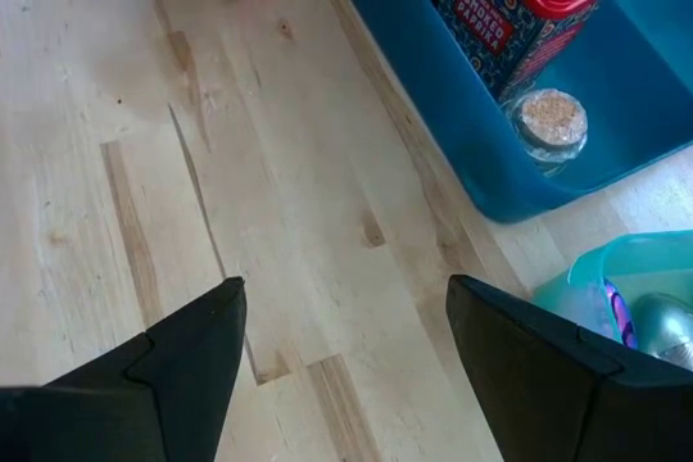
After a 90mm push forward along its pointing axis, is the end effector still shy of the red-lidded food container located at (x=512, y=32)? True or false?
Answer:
True.
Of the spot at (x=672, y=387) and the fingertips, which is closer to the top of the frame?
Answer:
The fingertips.
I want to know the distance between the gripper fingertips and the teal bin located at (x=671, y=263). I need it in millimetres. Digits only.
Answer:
203
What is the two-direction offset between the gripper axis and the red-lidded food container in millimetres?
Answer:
84 right and 75 up
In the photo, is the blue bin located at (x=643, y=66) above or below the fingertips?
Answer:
Above.
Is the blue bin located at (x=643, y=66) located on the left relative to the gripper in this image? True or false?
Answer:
False.
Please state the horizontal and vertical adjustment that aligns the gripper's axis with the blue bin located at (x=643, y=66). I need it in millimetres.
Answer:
201 right and 61 up
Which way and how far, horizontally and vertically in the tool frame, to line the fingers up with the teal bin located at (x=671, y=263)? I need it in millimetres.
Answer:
173 right and 36 down
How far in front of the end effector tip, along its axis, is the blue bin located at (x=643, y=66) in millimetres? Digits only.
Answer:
193
